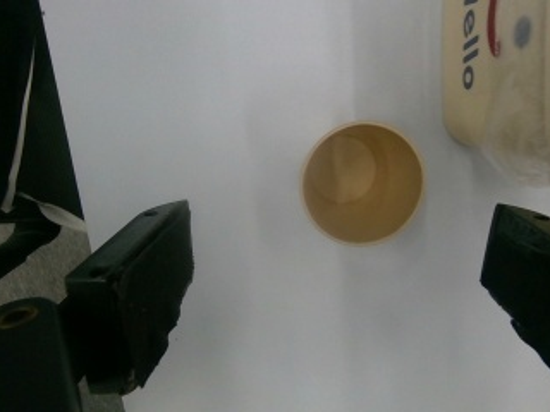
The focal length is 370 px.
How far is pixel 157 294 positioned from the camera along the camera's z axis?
7.7 cm

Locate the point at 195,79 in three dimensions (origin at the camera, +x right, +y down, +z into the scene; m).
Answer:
(-0.059, -0.094, 0.282)

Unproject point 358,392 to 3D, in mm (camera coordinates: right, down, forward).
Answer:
(77, 171, 336)

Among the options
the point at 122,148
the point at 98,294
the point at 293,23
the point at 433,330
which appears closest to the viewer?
the point at 98,294

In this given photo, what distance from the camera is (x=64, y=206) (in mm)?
383

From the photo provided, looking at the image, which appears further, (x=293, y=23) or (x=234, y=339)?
(x=234, y=339)

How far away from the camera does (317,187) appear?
0.29 meters

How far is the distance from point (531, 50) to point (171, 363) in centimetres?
34.2

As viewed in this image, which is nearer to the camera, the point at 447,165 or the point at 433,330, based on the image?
the point at 447,165

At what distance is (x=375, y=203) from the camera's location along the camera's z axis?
26.8cm

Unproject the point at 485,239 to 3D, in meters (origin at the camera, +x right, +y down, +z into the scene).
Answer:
(0.178, 0.028, 0.303)

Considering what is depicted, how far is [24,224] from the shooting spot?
1.763ft

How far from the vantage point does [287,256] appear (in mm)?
310

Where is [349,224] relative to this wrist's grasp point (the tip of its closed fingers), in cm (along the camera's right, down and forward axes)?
(3.4, 0.6, 13.9)

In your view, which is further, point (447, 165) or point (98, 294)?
point (447, 165)

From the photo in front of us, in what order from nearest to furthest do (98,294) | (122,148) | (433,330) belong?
(98,294)
(122,148)
(433,330)

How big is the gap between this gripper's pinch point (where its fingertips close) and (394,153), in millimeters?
150

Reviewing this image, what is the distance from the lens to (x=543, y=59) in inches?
6.13

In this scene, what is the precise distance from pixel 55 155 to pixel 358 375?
0.34m

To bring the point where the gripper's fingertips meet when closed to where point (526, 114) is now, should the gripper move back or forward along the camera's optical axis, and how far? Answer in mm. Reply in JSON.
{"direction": "forward", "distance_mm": 58}

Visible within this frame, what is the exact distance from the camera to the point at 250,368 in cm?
33.3

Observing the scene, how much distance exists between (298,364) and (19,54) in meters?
0.34

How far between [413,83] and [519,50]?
108 mm

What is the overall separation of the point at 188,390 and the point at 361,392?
0.515 feet

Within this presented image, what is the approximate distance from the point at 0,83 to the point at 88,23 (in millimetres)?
88

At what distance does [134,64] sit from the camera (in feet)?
0.92

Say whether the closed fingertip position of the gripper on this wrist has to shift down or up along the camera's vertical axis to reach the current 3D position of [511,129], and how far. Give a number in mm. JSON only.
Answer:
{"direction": "up", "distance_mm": 46}
